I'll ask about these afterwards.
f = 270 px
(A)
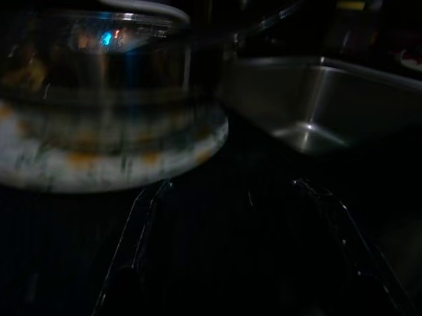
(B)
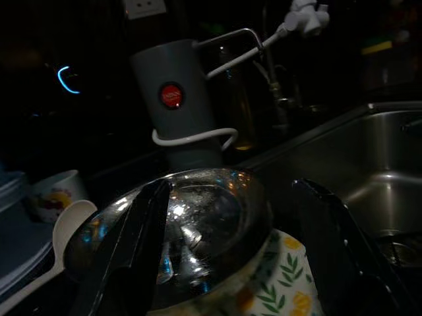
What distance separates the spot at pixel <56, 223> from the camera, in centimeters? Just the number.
36.5
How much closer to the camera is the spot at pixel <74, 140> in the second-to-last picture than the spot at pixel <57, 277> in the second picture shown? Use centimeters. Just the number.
14.1
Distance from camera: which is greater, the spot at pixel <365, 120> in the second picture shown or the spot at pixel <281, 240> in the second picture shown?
spot at pixel <365, 120> in the second picture shown
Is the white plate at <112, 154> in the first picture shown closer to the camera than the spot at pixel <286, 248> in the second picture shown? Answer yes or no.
Yes
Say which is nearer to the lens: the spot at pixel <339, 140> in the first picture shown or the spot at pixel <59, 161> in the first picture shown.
spot at pixel <59, 161> in the first picture shown
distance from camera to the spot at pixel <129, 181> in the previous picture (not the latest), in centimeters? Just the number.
17.0
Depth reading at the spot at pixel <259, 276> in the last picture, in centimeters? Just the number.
23.2
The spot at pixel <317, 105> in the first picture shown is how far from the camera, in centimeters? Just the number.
74.6
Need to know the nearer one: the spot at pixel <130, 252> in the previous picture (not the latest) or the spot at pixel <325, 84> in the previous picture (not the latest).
spot at pixel <130, 252> in the previous picture (not the latest)
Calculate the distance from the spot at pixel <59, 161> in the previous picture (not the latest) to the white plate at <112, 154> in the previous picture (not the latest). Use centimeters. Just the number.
3.2
